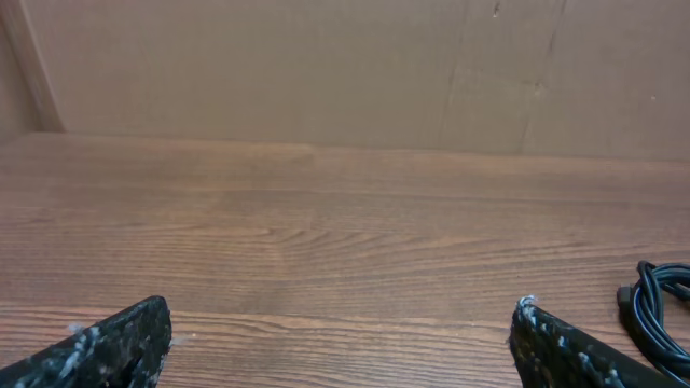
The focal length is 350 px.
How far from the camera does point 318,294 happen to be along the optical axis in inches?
12.63

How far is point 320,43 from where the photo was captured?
0.54 m

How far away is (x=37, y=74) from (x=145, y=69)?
0.18 metres

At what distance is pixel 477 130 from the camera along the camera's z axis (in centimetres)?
60.7

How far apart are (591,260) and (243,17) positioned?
1.841 feet

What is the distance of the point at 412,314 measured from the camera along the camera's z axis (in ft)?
1.01

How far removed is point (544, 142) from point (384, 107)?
294 mm

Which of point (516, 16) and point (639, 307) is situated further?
point (516, 16)

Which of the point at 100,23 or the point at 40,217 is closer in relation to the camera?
the point at 40,217

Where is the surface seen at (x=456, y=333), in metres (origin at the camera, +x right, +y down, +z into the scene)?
(0.092, 0.116, 0.291)

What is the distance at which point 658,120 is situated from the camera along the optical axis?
0.59m

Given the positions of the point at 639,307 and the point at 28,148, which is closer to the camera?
the point at 639,307

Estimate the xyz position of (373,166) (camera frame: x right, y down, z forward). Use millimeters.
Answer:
(44, -45, 554)

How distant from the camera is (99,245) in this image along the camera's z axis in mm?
367

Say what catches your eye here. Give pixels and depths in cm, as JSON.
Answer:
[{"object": "brown cardboard wall", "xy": [325, 65], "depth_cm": 55.7}]

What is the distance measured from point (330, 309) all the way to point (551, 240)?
0.905 ft

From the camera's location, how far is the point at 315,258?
1.195 ft

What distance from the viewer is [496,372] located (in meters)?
0.26
